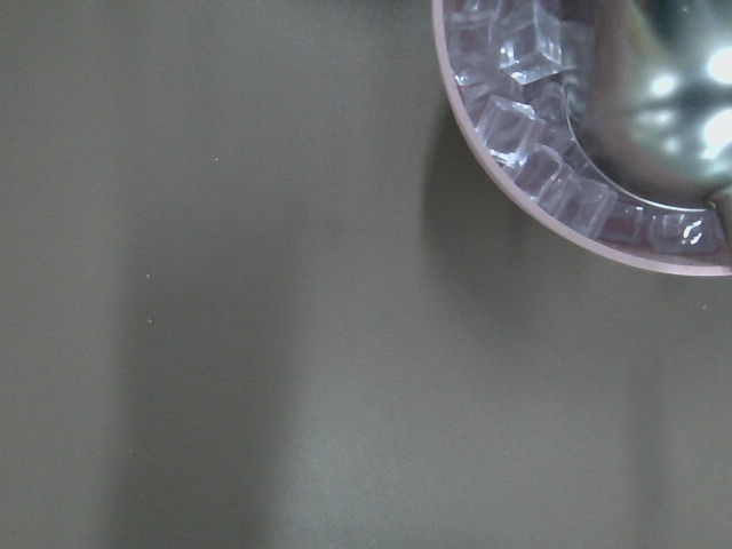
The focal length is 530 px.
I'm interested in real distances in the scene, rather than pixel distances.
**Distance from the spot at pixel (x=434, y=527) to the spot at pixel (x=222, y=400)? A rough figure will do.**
14 centimetres

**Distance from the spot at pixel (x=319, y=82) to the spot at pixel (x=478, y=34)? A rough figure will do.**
10 centimetres

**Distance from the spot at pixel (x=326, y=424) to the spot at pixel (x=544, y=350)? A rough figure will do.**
13 centimetres

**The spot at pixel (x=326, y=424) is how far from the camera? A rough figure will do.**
30 centimetres

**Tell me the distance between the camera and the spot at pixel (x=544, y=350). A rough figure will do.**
29 centimetres

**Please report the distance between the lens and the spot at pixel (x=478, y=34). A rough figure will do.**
23 centimetres

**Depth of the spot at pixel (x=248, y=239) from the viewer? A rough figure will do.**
29 centimetres

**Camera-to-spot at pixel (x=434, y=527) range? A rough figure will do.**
30 centimetres

